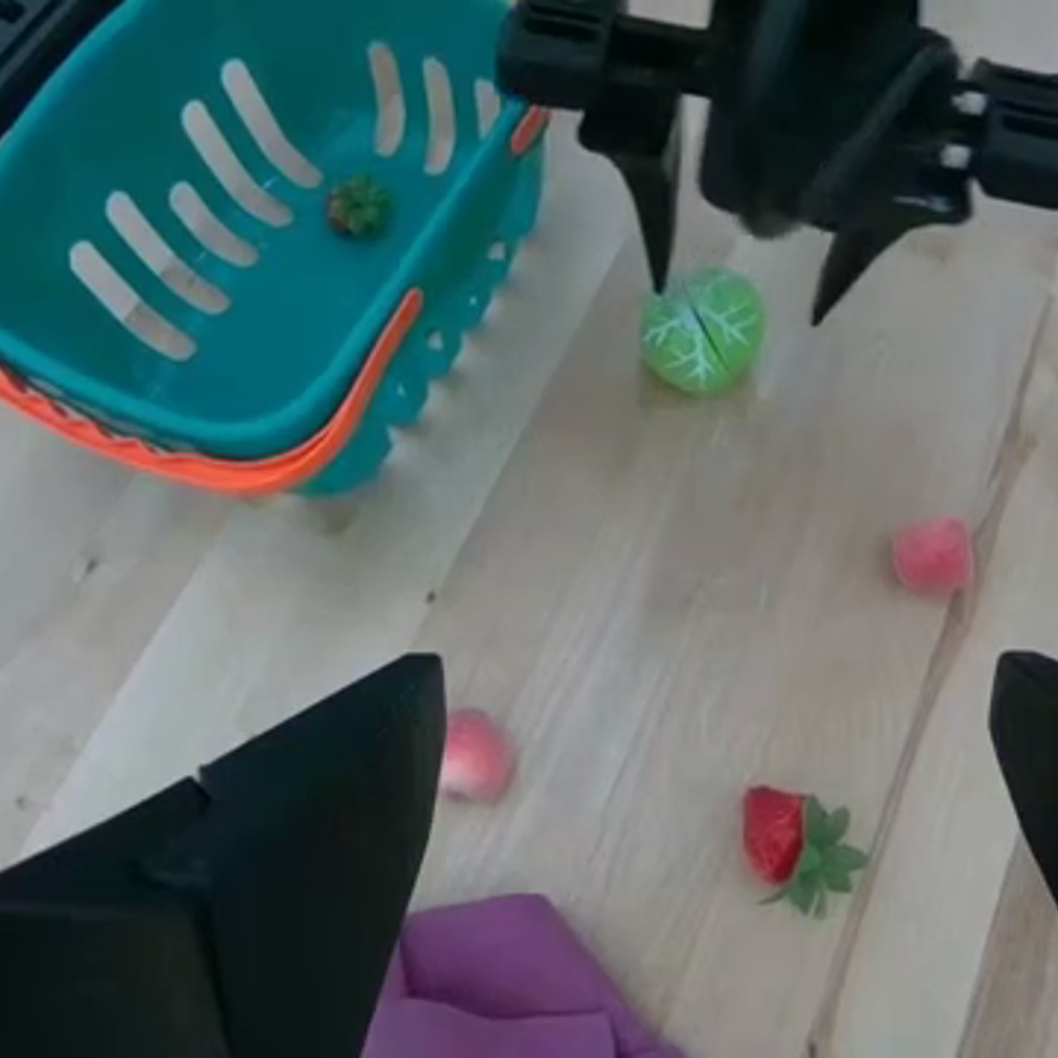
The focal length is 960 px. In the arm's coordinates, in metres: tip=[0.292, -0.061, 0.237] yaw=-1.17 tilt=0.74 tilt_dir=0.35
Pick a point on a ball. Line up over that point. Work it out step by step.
Ball: pixel (709, 330)
Where the gripper would land: (642, 859)
Gap right in the image ≈ 0.024 m
Gap up in the image ≈ 0.196 m
Image right, in the arm's axes = (cos(yaw), sin(yaw)) = (cos(-1.17), sin(-1.17)) = (0.390, -0.921)
Image up, in the arm's axes = (-sin(yaw), cos(yaw)) = (0.921, 0.390)
Move = gap right · image right + gap up · image up = 0.024 · (0.390, -0.921) + 0.196 · (0.921, 0.390) = (0.190, 0.054) m
Target = tip + move = (0.292, -0.061) + (0.190, 0.054) = (0.482, -0.007) m
Distance to move = √(0.190² + 0.054²) = 0.198 m
Lined up before moving (within 0.02 m)? 0.198 ≥ 0.02, so no
